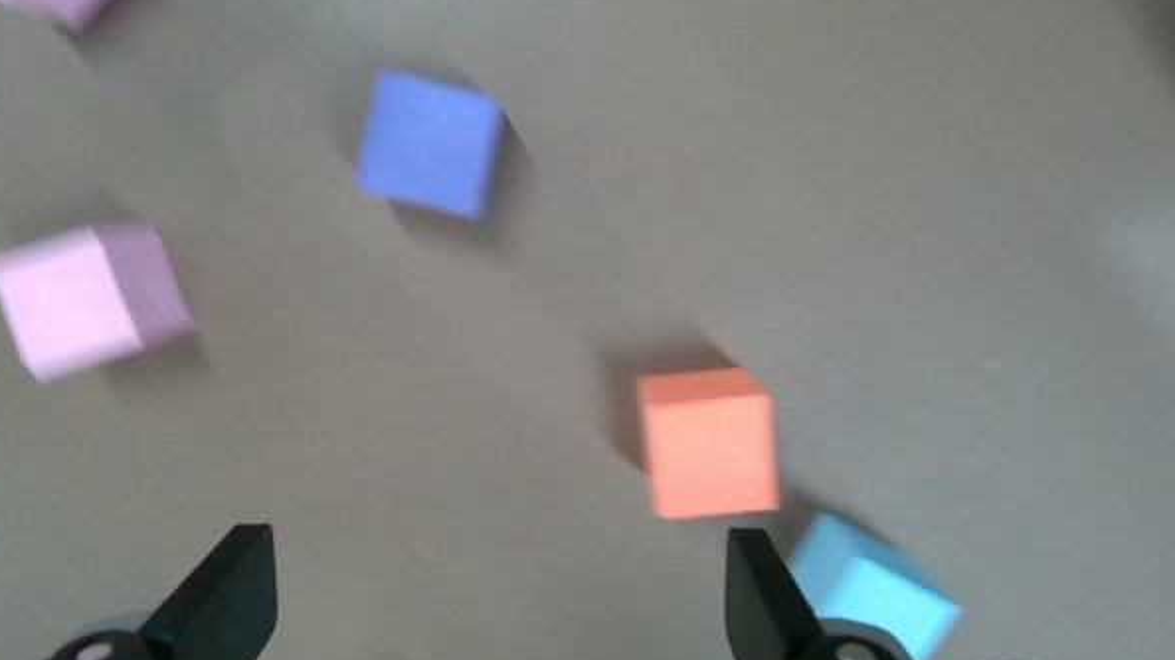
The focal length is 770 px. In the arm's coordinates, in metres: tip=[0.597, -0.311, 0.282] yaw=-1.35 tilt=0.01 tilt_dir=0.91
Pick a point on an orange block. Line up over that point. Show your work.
Orange block: pixel (711, 443)
Going straight down, the gripper lands at: (533, 346)
Offset right in the picture ≈ 0.092 m
Offset up in the picture ≈ -0.043 m
Picture right, in the arm's axes = (cos(yaw), sin(yaw)) = (cos(-1.35), sin(-1.35)) = (0.219, -0.976)
Picture up, in the arm's axes = (-sin(yaw), cos(yaw)) = (0.976, 0.219)
Move = offset right * picture right + offset up * picture up = 0.092 * (0.219, -0.976) + (-0.043) * (0.976, 0.219) = (-0.022, -0.099) m
Goal = tip + move = (0.597, -0.311) + (-0.022, -0.099) = (0.575, -0.410) m
Length of the move = sqrt((-0.022)^2 + (-0.099)^2) = 0.101 m
Lined up already (within 0.02 m)? 0.101 >= 0.02, so no
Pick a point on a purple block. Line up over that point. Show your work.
Purple block: pixel (430, 145)
Going straight down, the gripper lands at: (533, 346)
Offset right in the picture ≈ -0.047 m
Offset up in the picture ≈ 0.112 m
Picture right, in the arm's axes = (cos(yaw), sin(yaw)) = (cos(-1.35), sin(-1.35)) = (0.219, -0.976)
Picture up, in the arm's axes = (-sin(yaw), cos(yaw)) = (0.976, 0.219)
Move = offset right * picture right + offset up * picture up = -0.047 * (0.219, -0.976) + 0.112 * (0.976, 0.219) = (0.099, 0.070) m
Goal = tip + move = (0.597, -0.311) + (0.099, 0.070) = (0.696, -0.241) m
Length of the move = sqrt(0.099^2 + 0.070^2) = 0.121 m
Lined up already (within 0.02 m)? 0.121 >= 0.02, so no
